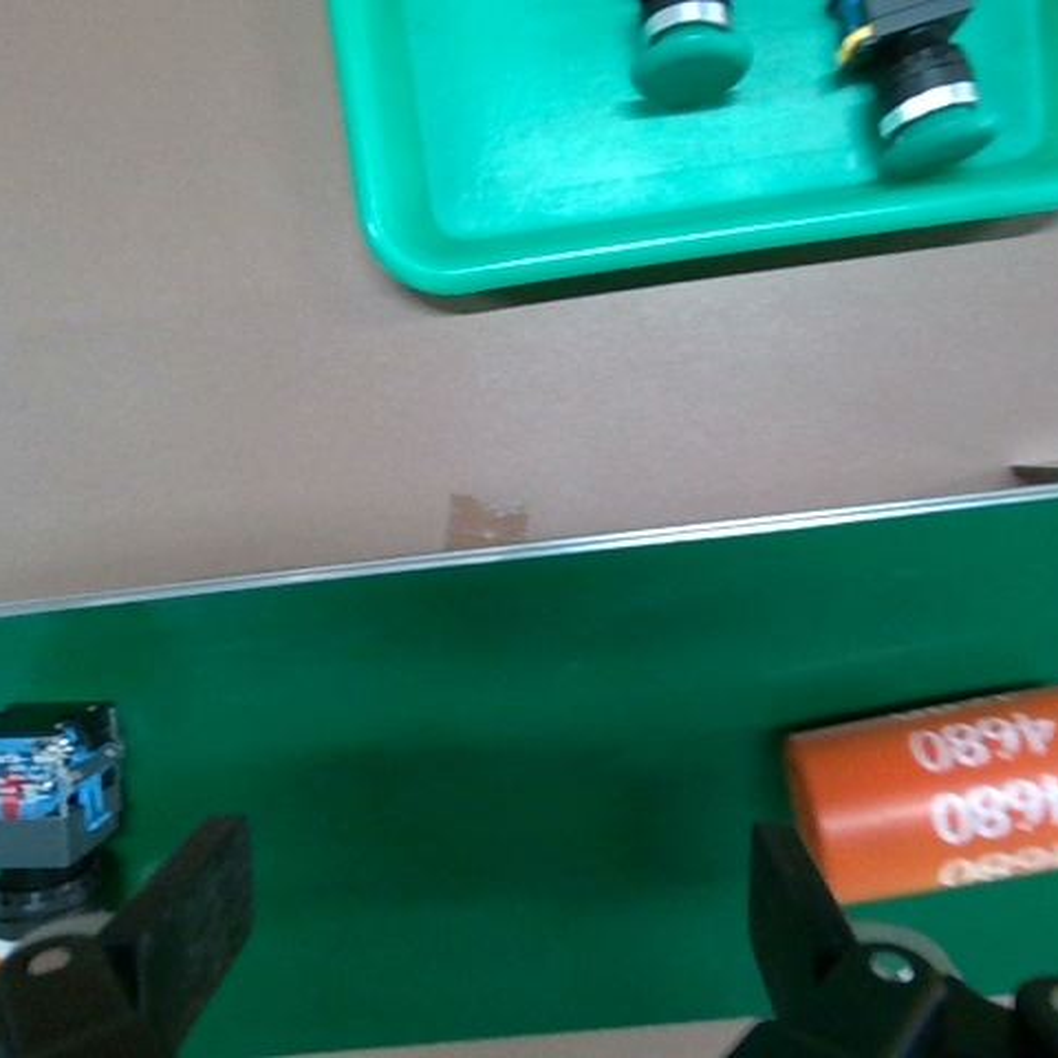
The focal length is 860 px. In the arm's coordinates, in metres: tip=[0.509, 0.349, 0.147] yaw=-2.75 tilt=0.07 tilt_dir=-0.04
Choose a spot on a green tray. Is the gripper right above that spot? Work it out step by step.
Green tray: at (512, 159)
Going straight down, the gripper lands at: (543, 711)
Error right in the image ≈ -0.013 m
Error up in the image ≈ 0.177 m
Image right, in the arm's axes = (cos(yaw), sin(yaw)) = (cos(-2.75), sin(-2.75)) = (-0.924, -0.382)
Image up, in the arm's axes = (-sin(yaw), cos(yaw)) = (0.382, -0.924)
Move = error right * image right + error up * image up = -0.013 * (-0.924, -0.382) + 0.177 * (0.382, -0.924) = (0.080, -0.159) m
Goal = tip + move = (0.509, 0.349) + (0.080, -0.159) = (0.589, 0.190) m
Distance to move = sqrt(0.080^2 + (-0.159)^2) = 0.178 m
Lined up (within 0.02 m)? 0.178 >= 0.02, so no
